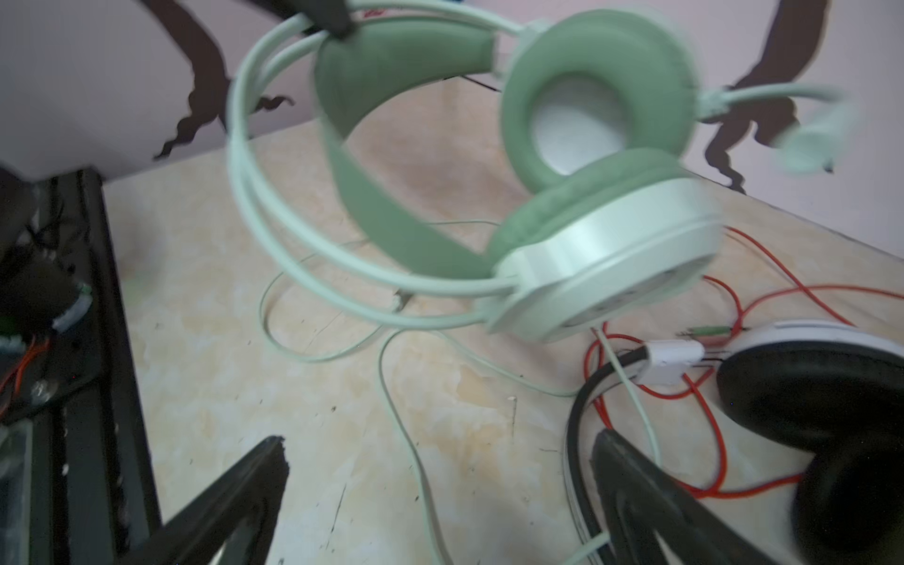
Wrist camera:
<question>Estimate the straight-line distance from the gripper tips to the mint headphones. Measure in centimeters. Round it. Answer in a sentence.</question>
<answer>From the end effector fingertips to the mint headphones it is 9 cm.</answer>
